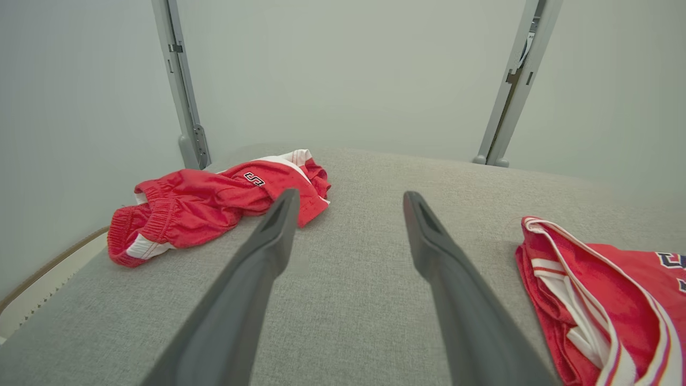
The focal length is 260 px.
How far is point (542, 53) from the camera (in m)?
0.677
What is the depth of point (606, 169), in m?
0.786
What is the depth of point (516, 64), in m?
0.703
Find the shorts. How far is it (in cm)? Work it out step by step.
Position in the image: (214, 201)
Edge pixels: (109, 230), (326, 178)
Size in the image = sqrt((326 - 109)^2 + (230 - 178)^2) = 223 px
Real size: about 24.2 cm
Depth = focal length * real size / size in the image = 260 * 24.2 / 223 = 28.2 cm
